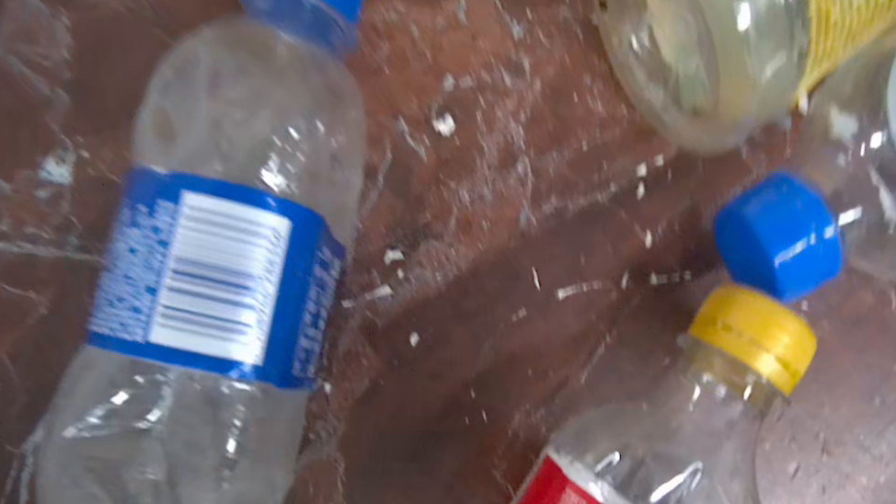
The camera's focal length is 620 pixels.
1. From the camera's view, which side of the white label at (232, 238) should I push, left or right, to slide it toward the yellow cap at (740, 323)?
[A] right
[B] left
B
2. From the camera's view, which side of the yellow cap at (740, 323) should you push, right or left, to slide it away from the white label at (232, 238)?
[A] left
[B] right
A
